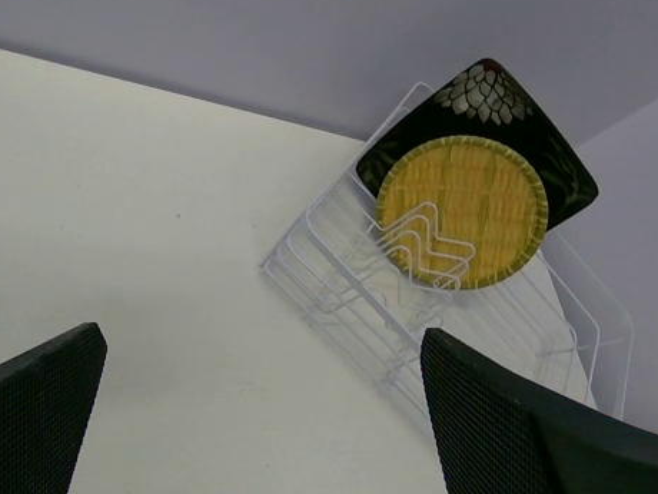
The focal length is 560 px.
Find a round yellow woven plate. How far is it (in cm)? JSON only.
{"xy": [485, 189], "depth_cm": 58.8}
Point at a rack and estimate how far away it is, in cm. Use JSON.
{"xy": [551, 322], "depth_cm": 79.7}
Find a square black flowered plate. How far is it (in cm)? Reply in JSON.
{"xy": [481, 103], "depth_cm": 56.1}
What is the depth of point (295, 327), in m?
0.54
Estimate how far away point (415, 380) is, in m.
0.60
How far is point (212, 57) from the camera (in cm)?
55.8
